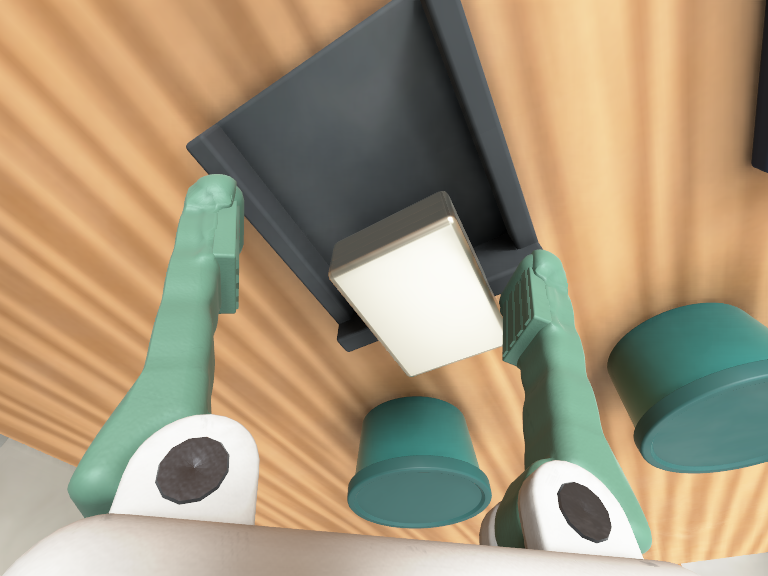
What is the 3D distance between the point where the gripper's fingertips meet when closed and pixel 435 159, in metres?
0.052

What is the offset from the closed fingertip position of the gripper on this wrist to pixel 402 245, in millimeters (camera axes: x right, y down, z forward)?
(6, 0, -3)

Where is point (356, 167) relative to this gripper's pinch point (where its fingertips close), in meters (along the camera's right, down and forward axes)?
(-0.013, -0.038, 0.025)

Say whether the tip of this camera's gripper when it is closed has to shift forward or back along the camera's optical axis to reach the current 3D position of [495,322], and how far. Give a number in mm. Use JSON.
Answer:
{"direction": "forward", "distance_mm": 21}

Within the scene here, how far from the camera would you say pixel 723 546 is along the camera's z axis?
49.9cm

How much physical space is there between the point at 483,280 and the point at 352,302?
0.054 metres

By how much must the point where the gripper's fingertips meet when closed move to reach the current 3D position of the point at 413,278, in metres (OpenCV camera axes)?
(0.011, 0.012, 0.006)

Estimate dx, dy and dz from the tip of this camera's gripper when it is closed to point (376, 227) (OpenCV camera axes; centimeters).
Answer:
(-0.3, -1.0, 1.4)

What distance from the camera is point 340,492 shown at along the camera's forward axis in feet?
1.273

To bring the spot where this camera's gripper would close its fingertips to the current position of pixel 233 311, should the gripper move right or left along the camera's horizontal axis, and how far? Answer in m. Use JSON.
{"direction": "left", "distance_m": 0.044}

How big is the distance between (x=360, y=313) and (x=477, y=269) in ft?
0.170

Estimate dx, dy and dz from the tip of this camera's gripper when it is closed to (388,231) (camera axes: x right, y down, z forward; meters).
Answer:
(0.001, -0.007, 0.006)

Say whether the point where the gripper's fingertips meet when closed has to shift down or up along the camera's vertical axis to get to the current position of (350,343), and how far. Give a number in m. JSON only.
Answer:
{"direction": "down", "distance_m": 0.045}

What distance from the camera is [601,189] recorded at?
0.175m

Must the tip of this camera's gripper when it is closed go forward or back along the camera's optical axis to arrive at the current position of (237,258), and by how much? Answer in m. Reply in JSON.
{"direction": "back", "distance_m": 0.041}

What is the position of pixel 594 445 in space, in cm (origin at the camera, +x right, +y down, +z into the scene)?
(4.5, 3.4, 7.6)

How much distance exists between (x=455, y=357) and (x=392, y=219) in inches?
2.85

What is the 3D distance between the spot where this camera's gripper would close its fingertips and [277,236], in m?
0.056

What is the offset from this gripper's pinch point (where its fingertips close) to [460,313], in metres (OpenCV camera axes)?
(0.032, 0.026, 0.018)

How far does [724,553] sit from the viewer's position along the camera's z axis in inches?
20.39
